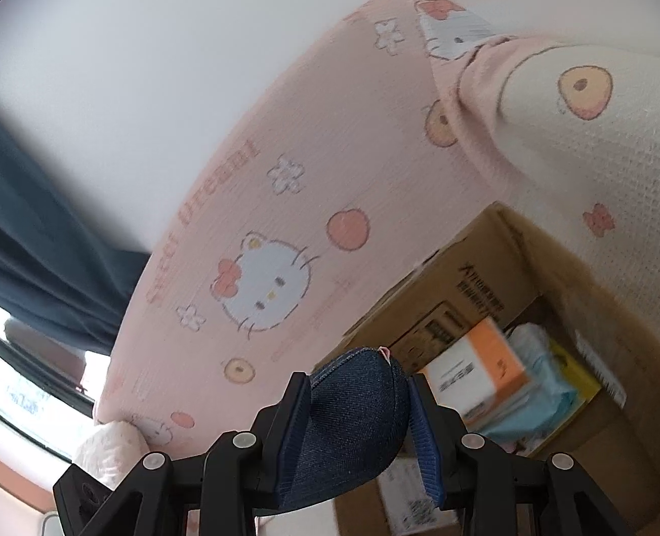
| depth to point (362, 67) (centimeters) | 38.0 |
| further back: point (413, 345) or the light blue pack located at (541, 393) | point (413, 345) |
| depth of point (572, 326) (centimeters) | 20.4 |
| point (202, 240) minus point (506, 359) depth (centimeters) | 25.6 |
